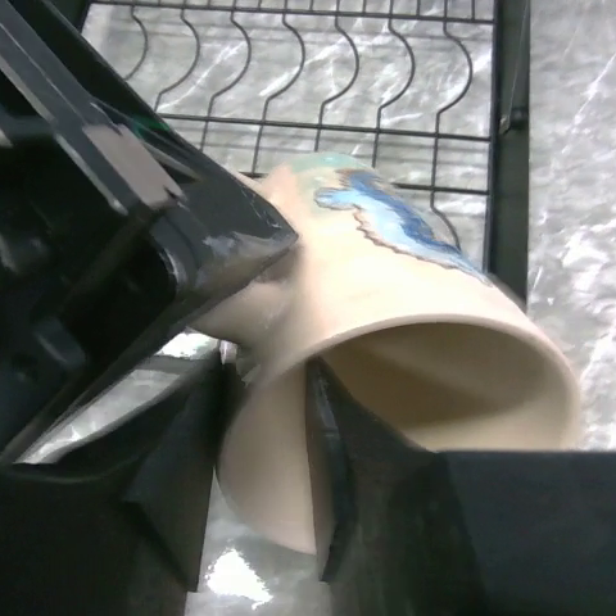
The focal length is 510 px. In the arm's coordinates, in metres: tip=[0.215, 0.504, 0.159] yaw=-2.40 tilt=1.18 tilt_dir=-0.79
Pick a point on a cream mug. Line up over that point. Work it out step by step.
Cream mug: at (424, 340)
Spot straight below the gripper: (264, 368)
Offset right in the image ≈ 0.050 m
Offset up in the image ≈ 0.011 m
Image right, in the arm's axes = (cos(yaw), sin(yaw)) = (cos(-2.40), sin(-2.40)) = (-0.737, -0.675)
Image up, in the arm's axes = (-sin(yaw), cos(yaw)) = (0.675, -0.737)
Move = offset right × image right + offset up × image up = 0.050 × (-0.737, -0.675) + 0.011 × (0.675, -0.737) = (-0.029, -0.042) m
Target = tip + move = (0.215, 0.504) + (-0.029, -0.042) = (0.186, 0.462) m
Distance to move = √((-0.029)² + (-0.042)²) = 0.051 m
Lined up to begin with (within 0.02 m)? 0.051 ≥ 0.02, so no
